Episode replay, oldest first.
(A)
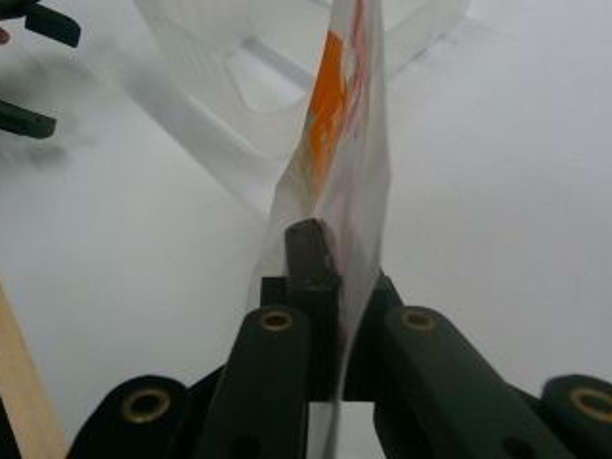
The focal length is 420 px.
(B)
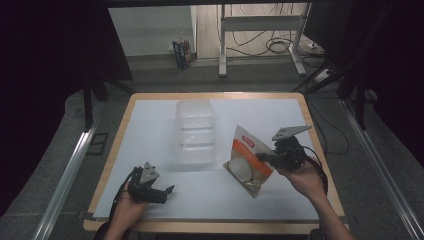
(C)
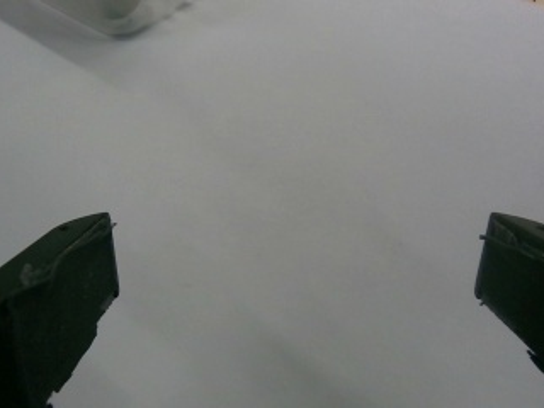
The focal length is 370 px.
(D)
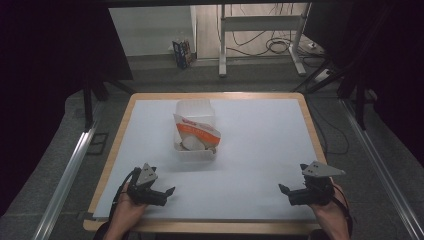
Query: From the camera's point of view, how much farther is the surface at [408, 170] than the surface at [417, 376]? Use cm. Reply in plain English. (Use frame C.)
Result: From the viewpoint, the surface at [408, 170] is farther than the surface at [417, 376] by approximately 6.5 centimetres.
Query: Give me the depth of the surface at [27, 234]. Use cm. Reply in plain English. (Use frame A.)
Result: The z-distance from the camera to the surface at [27, 234] is 28.0 centimetres.
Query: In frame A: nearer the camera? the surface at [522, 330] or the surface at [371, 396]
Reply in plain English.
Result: The nearer to the camera, of the surface at [522, 330] and the surface at [371, 396], is the surface at [371, 396].
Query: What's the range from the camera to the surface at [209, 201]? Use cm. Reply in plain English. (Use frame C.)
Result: The camera's distance to the surface at [209, 201] comes out to 20.2 centimetres.
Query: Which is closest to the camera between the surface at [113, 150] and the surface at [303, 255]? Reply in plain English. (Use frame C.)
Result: Of the surface at [113, 150] and the surface at [303, 255], nearest the camera position is the surface at [303, 255].
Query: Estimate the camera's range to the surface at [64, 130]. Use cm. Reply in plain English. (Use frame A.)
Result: The camera is separated from the surface at [64, 130] by 32.5 centimetres.
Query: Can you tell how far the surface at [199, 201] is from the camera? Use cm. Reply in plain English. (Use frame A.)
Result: The depth of the surface at [199, 201] is 28.0 centimetres.
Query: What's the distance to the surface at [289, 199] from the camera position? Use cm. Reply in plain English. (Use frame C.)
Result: The distance from the camera to the surface at [289, 199] is 20.6 centimetres.
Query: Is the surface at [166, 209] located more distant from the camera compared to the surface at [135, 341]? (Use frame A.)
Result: yes
